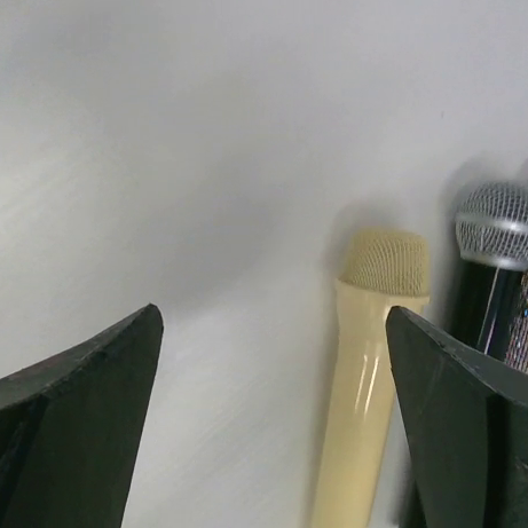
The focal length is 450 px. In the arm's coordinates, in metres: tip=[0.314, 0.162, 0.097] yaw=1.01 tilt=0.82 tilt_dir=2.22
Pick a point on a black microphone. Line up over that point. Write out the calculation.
Black microphone: at (504, 218)
Going straight down, the gripper lands at: (217, 277)
Gap right in the picture ≈ 0.141 m
Gap up in the picture ≈ 0.032 m
Picture right, in the arm's axes = (cos(yaw), sin(yaw)) = (cos(1.01), sin(1.01)) = (0.532, 0.847)
Picture up, in the arm's axes = (-sin(yaw), cos(yaw)) = (-0.847, 0.532)
Move = gap right × picture right + gap up × picture up = 0.141 × (0.532, 0.847) + 0.032 × (-0.847, 0.532) = (0.048, 0.136) m
Goal = tip + move = (0.314, 0.162) + (0.048, 0.136) = (0.362, 0.298) m
Distance to move = √(0.048² + 0.136²) = 0.144 m
Lined up before the move (within 0.02 m)? 0.144 ≥ 0.02, so no
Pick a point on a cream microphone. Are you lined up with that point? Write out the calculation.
Cream microphone: at (386, 265)
Going straight down, the gripper lands at: (217, 277)
Gap right in the picture ≈ 0.081 m
Gap up in the picture ≈ 0.007 m
Picture right, in the arm's axes = (cos(yaw), sin(yaw)) = (cos(1.01), sin(1.01)) = (0.532, 0.847)
Picture up, in the arm's axes = (-sin(yaw), cos(yaw)) = (-0.847, 0.532)
Move = gap right × picture right + gap up × picture up = 0.081 × (0.532, 0.847) + 0.007 × (-0.847, 0.532) = (0.037, 0.072) m
Goal = tip + move = (0.314, 0.162) + (0.037, 0.072) = (0.351, 0.234) m
Distance to move = √(0.037² + 0.072²) = 0.081 m
Lined up (within 0.02 m)? 0.081 ≥ 0.02, so no
